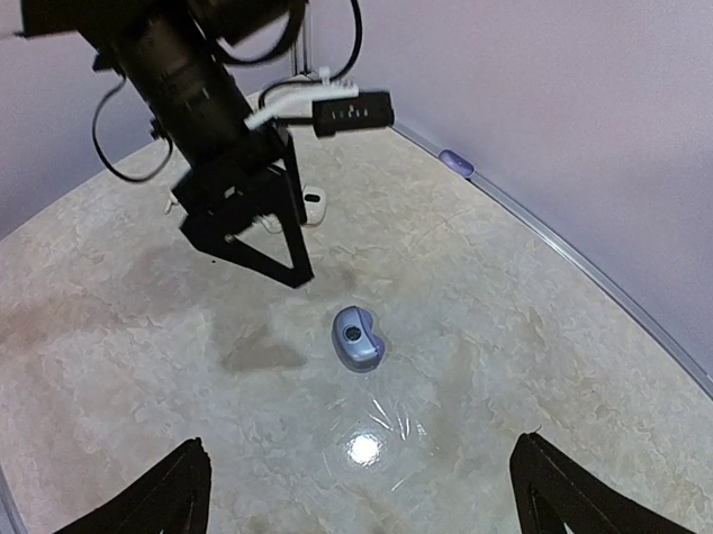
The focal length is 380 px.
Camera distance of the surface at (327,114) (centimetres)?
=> 22.8 cm.
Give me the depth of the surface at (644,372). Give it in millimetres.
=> 364 mm.
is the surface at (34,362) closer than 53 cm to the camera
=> Yes.
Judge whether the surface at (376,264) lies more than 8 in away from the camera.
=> Yes.
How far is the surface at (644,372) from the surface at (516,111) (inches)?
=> 14.4 in.
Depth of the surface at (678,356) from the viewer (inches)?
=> 14.9 in.
